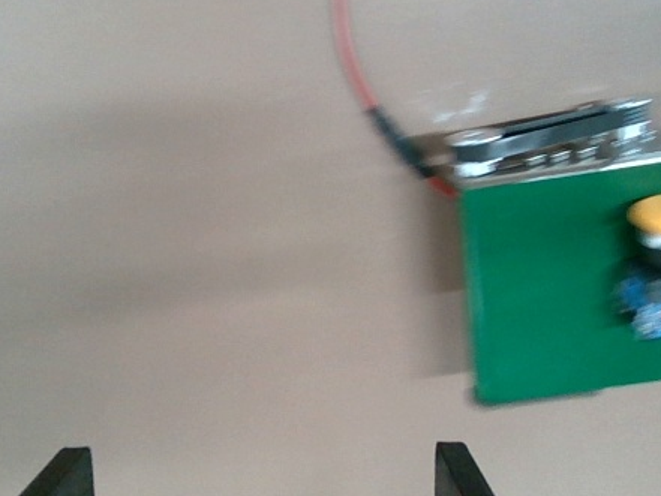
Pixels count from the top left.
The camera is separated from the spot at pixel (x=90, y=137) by 37 cm.
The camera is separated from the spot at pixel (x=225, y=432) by 47 cm.
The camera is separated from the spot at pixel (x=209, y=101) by 37 cm.
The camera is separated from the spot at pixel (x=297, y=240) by 41 cm.
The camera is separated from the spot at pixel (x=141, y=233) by 40 cm.
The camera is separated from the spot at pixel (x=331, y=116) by 38 cm.
